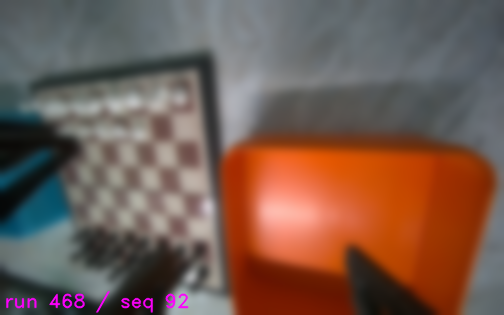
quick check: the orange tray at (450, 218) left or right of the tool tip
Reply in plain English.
Relative to the gripper, the orange tray at (450, 218) is on the right.

